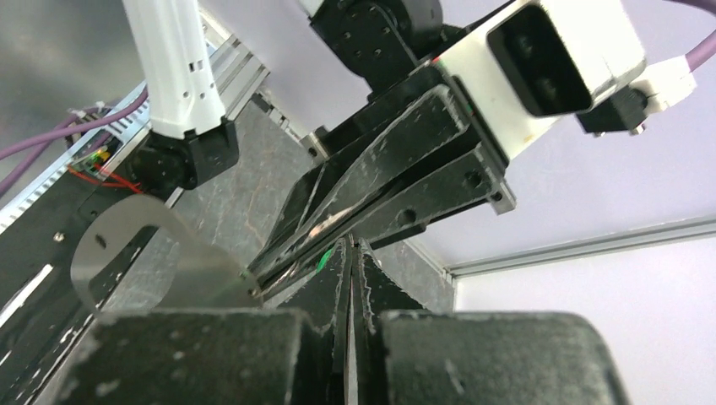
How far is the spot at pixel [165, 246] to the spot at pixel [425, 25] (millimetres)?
About 412 millimeters
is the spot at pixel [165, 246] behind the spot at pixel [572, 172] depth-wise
No
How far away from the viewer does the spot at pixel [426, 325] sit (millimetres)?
About 34 millimeters
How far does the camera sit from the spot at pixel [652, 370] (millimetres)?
About 635 millimeters
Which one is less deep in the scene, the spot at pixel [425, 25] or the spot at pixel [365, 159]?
The spot at pixel [365, 159]
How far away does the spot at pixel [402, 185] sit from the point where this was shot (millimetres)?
About 162 millimeters
